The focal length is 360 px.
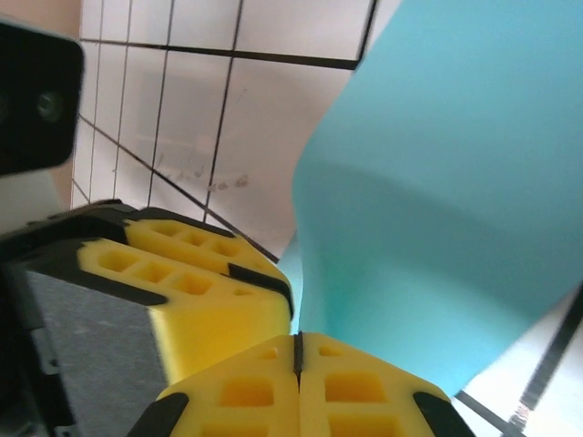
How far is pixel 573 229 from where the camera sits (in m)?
0.097

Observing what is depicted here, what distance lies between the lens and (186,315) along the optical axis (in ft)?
0.292

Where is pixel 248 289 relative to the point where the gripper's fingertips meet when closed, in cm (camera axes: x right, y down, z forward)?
(-1.5, -1.5, 1.2)

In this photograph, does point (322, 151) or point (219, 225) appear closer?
point (322, 151)

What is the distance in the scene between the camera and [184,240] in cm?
12.8

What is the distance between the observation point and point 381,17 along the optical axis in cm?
13.9

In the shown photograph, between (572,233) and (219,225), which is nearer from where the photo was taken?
(572,233)

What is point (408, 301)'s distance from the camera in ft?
0.443

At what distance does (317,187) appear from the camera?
16.8 cm

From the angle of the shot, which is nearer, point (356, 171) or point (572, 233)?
point (572, 233)

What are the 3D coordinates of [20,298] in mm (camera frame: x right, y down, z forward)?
(-73, 20, 96)

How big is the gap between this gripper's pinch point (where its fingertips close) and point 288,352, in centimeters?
1.6

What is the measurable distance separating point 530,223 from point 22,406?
0.162 meters

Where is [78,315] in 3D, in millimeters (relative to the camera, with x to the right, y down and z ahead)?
(-54, 23, 90)

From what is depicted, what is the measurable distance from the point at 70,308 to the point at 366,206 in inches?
4.25

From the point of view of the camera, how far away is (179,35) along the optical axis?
0.268 metres

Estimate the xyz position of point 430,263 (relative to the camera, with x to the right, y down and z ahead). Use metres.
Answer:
(0.050, 0.015, 0.128)

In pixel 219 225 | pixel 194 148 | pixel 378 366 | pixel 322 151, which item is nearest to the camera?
pixel 378 366

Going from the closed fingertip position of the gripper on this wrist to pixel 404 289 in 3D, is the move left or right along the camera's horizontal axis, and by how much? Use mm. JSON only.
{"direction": "right", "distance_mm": 41}

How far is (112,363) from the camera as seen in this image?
9.3cm

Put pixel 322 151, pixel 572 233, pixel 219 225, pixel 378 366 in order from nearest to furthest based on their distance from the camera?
pixel 378 366
pixel 572 233
pixel 322 151
pixel 219 225

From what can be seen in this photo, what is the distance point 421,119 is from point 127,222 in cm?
11.1

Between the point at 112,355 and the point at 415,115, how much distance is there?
123 millimetres

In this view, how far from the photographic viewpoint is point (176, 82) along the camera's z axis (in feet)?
0.899

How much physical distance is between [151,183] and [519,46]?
286 millimetres

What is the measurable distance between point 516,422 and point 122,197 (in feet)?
1.230

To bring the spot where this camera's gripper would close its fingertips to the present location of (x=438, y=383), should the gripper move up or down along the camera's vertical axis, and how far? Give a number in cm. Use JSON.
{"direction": "down", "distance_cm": 2.3}
